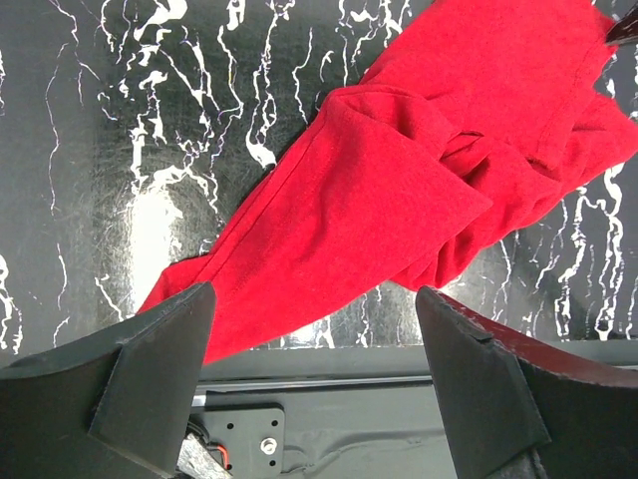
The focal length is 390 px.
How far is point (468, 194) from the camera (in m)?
0.315
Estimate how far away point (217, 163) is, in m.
0.330
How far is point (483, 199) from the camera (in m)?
0.323
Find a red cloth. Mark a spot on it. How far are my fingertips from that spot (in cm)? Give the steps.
Where the fingertips would meet: pixel (315, 293), depth ≈ 14.9 cm
Red cloth: pixel (477, 120), depth ≈ 34.8 cm
Ahead = object depth - fingertip depth = 34.8 - 14.9 = 19.9 cm
Right of the fingertips ≈ 14.3 cm
Down from the fingertips ≈ -13.0 cm
Straight-line distance = √(ahead² + right² + down²) = √(19.9² + 14.3² + (-13.0)²) = 27.7 cm
